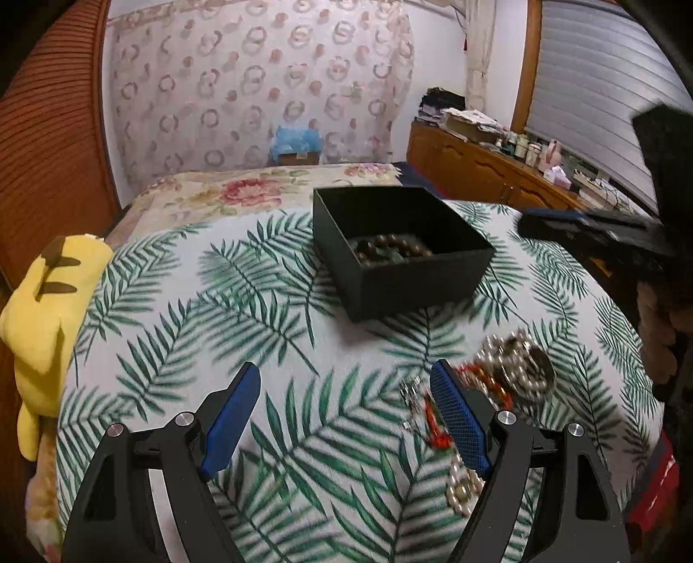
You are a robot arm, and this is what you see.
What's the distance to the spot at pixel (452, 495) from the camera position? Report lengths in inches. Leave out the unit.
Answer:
4.4
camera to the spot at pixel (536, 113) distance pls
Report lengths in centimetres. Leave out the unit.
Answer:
119.8
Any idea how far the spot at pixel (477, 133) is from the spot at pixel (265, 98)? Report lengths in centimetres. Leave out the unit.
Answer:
147.2
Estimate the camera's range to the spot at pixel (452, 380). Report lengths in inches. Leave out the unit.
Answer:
3.8
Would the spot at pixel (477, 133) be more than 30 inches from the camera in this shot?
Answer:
Yes
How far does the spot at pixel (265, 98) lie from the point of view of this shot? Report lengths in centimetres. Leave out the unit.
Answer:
146.2
